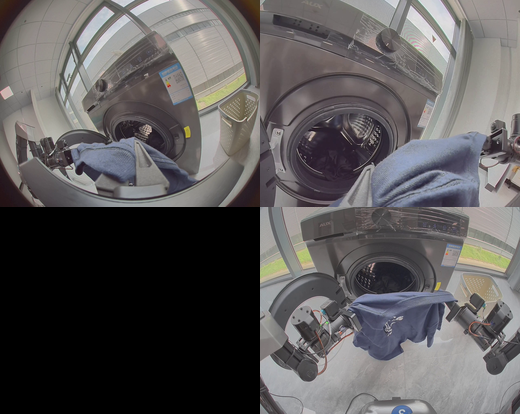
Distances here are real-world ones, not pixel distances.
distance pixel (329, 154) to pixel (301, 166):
6.1 in
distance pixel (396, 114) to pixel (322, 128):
15.1 in
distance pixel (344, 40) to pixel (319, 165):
17.0 in
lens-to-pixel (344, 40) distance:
7.0 in
